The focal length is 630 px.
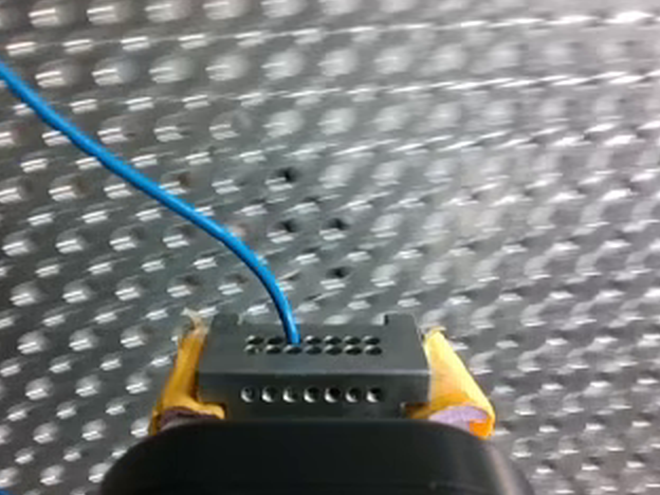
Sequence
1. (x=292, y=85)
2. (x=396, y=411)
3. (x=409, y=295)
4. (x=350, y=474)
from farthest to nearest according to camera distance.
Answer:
1. (x=409, y=295)
2. (x=292, y=85)
3. (x=396, y=411)
4. (x=350, y=474)

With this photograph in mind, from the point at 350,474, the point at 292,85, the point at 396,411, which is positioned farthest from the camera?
the point at 292,85

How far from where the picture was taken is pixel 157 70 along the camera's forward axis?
8.97 inches

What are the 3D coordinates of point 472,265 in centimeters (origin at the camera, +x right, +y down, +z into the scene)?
(5.6, 0.7, 25.4)

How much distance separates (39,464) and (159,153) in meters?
0.142

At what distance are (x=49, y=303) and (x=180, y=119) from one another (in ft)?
0.293

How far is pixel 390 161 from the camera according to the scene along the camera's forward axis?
242 mm

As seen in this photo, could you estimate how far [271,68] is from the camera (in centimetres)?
23.0

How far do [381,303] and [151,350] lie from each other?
9.5cm

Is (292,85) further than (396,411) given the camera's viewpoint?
Yes

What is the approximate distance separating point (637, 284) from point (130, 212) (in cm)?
20.2

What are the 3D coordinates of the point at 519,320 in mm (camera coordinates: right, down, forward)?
(77, 30, 261)

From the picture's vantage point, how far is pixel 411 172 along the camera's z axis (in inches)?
9.57

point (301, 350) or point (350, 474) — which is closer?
point (350, 474)

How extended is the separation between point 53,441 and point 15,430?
0.016m

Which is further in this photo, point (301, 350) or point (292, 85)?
point (292, 85)

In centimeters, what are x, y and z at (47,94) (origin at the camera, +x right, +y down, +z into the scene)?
(-10.1, -5.5, 22.7)

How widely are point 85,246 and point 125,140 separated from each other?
44 mm

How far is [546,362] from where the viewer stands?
0.267 metres

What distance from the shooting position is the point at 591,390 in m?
0.271

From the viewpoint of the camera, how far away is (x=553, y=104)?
0.789ft

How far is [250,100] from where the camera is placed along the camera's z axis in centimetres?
23.3

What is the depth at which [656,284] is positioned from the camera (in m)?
0.262
